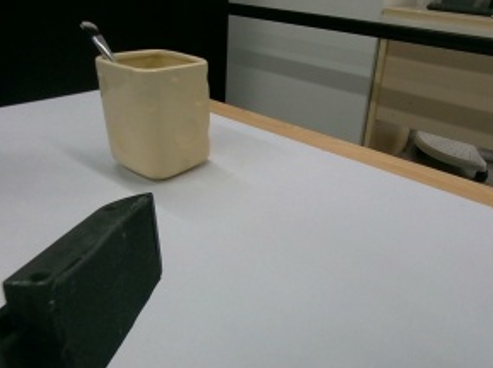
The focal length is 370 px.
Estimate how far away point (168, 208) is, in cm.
32.5
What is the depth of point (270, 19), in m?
1.28
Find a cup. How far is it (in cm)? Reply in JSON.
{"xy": [154, 111], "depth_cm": 32.4}
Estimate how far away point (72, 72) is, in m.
1.33
